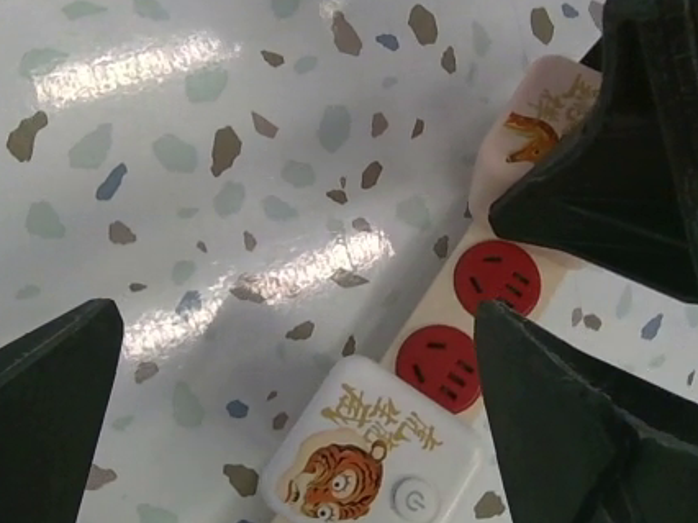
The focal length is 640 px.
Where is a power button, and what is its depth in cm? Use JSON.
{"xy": [415, 500], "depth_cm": 19.3}
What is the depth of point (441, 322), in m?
0.258
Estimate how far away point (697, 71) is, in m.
0.138
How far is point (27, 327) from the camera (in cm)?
23.4
